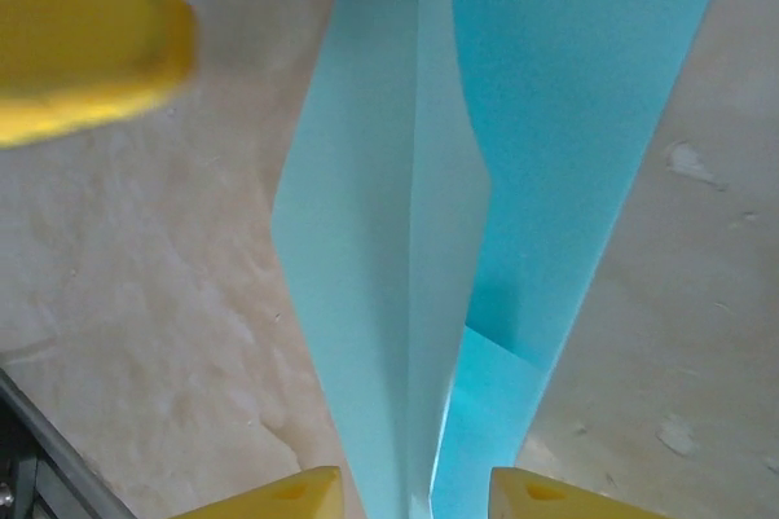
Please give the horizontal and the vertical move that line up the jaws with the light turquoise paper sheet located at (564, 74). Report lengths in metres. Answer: 0.033 right, 0.069 up
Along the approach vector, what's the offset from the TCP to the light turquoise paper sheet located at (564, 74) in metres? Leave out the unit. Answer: 0.053
